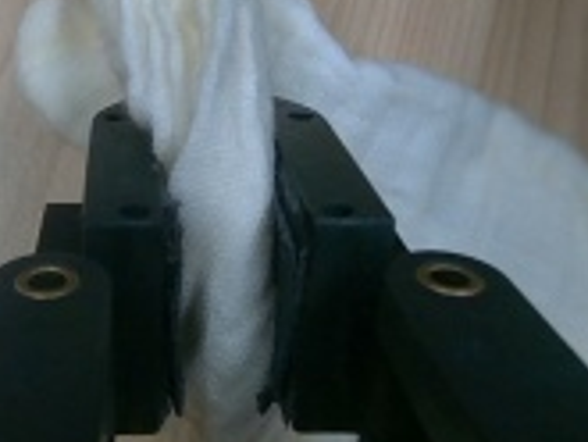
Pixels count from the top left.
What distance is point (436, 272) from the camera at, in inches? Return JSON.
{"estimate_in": 3.2}
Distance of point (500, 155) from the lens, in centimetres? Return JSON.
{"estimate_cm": 13.9}
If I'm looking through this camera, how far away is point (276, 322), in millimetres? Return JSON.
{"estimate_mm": 92}
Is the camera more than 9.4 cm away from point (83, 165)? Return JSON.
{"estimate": true}
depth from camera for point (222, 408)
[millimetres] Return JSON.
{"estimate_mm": 93}
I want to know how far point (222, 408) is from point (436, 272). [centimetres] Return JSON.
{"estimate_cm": 3.1}
